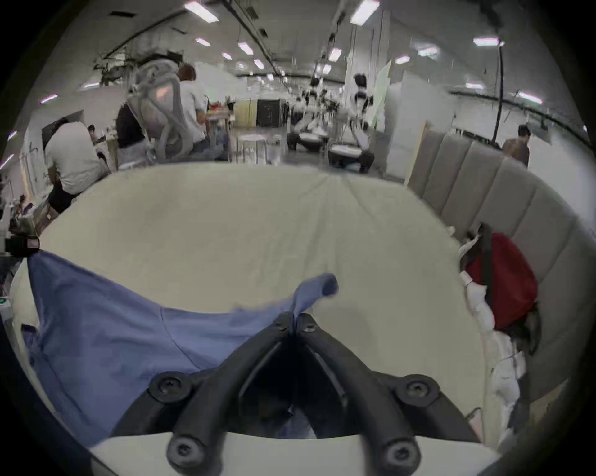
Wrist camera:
Tell me the distance between the camera and pixel (415, 170).
[1] 0.730 m [2] 0.216 m [3] 0.397 m
-> [1] 0.730 m
What's the depth to pixel (349, 244)?
[1] 0.265 m [2] 0.181 m [3] 0.123 m [4] 0.388 m
-> [4] 0.388 m
Which is nearest the camera out of pixel (170, 193) and pixel (323, 265)?
[1] pixel (170, 193) [2] pixel (323, 265)
-> [2] pixel (323, 265)
Report the depth value at pixel (396, 161).
[1] 3.958 m [2] 2.375 m
-> [2] 2.375 m
Which is farther from the spot the photo was taken from, pixel (307, 104) or pixel (378, 363)?
[1] pixel (307, 104) [2] pixel (378, 363)
-> [1] pixel (307, 104)
